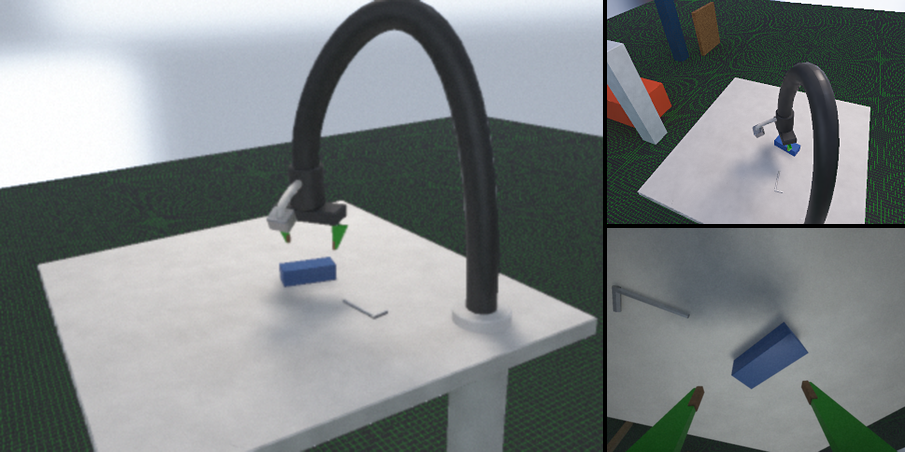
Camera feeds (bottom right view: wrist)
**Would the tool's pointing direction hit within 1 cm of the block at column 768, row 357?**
No

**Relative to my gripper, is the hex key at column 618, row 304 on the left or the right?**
Left

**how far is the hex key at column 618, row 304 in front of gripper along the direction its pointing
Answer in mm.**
68 mm

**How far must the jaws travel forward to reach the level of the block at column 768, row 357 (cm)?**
4.6 cm

